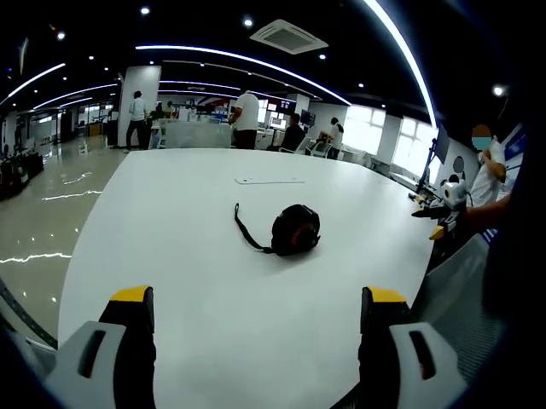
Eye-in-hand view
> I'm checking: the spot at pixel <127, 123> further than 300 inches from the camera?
no
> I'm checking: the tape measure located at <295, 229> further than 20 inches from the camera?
no
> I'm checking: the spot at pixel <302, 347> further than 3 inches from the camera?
yes
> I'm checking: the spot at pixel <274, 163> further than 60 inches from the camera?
no
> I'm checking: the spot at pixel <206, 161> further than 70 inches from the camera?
no
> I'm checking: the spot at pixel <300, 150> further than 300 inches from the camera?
no
